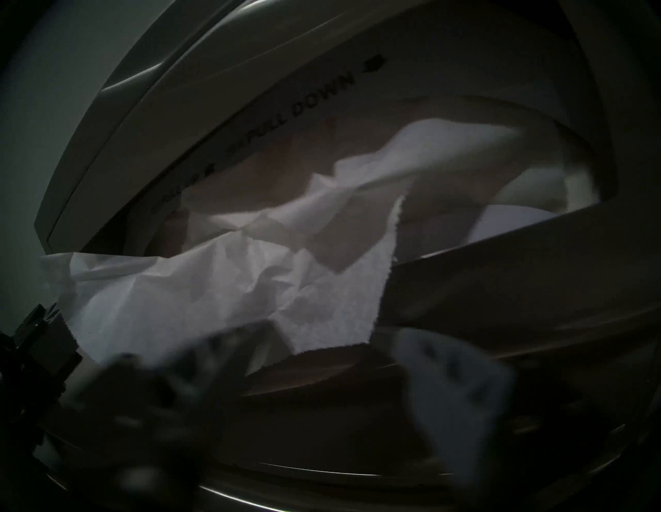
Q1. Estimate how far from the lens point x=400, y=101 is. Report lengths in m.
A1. ~0.099 metres

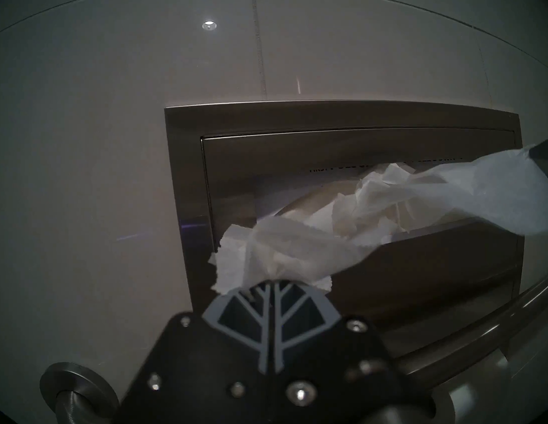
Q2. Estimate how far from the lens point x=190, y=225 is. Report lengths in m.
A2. ~0.186 metres

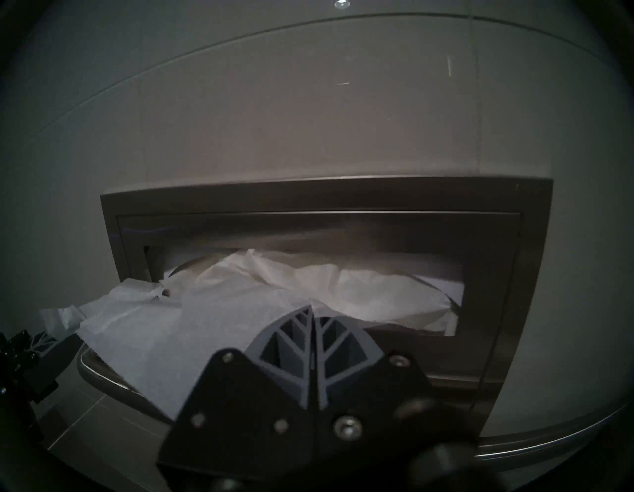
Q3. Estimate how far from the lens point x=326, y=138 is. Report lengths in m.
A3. ~0.183 metres

